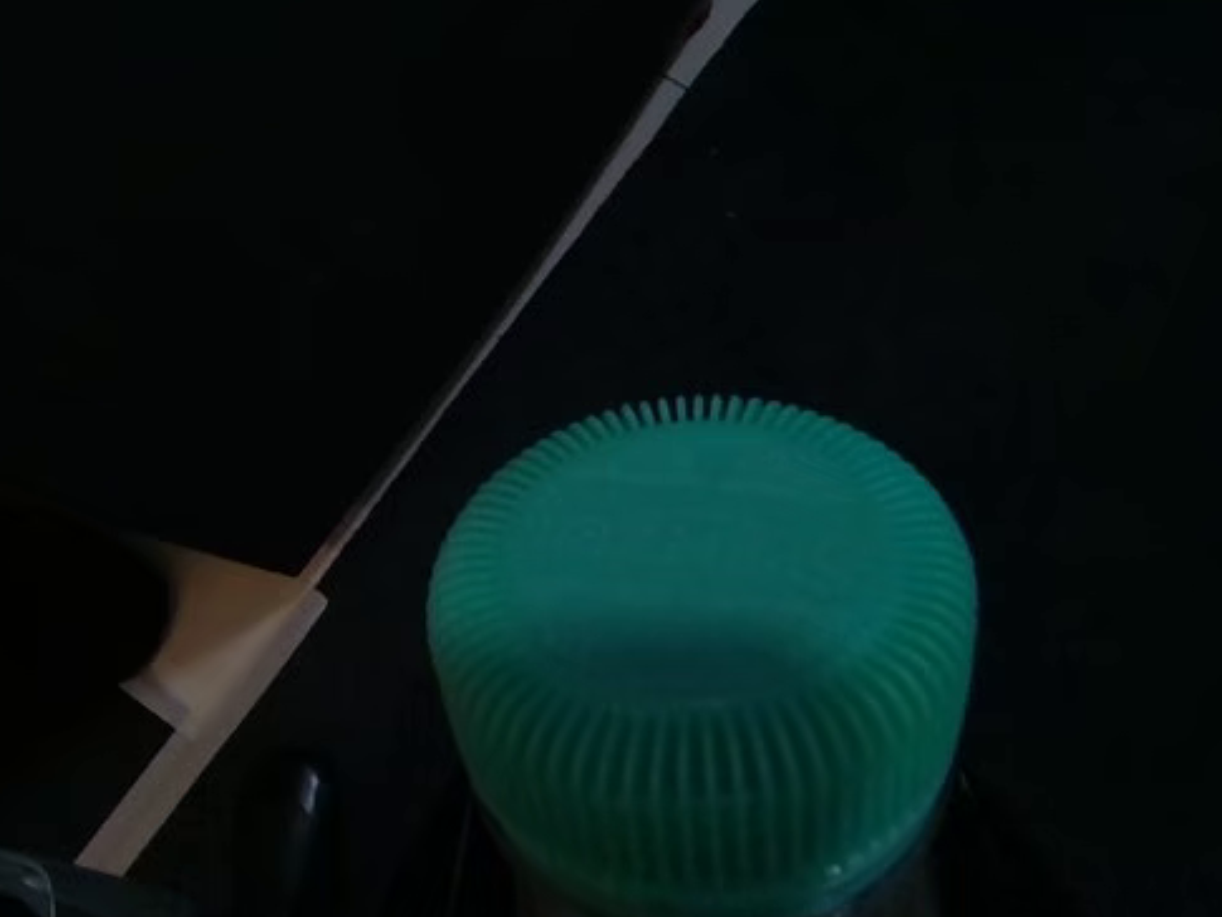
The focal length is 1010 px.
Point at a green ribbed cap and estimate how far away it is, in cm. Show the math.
Pixel: (706, 603)
Edges: (437, 666), (968, 666)
Span in pixels = 968 - 437 = 531 px
Physical span ~ 3.5 cm
Depth = focal length * physical span / span in pixels = 1010 * 3.5 / 531 = 6.7 cm
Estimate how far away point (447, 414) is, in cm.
63.1
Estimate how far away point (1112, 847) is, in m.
0.547
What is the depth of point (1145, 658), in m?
0.563
